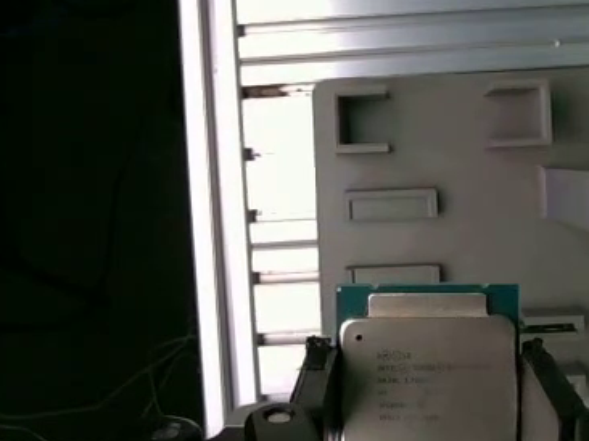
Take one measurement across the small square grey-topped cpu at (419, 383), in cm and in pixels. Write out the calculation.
Real span ≈ 4.0 cm
Edges: (345, 383), (515, 383)
Span in the image = 515 - 345 = 170 px
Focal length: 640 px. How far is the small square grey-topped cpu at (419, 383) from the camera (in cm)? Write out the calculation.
Depth = focal length × real span / span in the image = 640 × 4.0 / 170 = 15.1 cm
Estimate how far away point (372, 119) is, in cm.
40.2
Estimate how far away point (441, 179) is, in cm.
39.9
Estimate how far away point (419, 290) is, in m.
0.157
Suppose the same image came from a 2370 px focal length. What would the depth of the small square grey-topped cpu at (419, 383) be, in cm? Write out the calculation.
Depth = focal length × real span / span in the image = 2370 × 4.0 / 170 = 55.8 cm
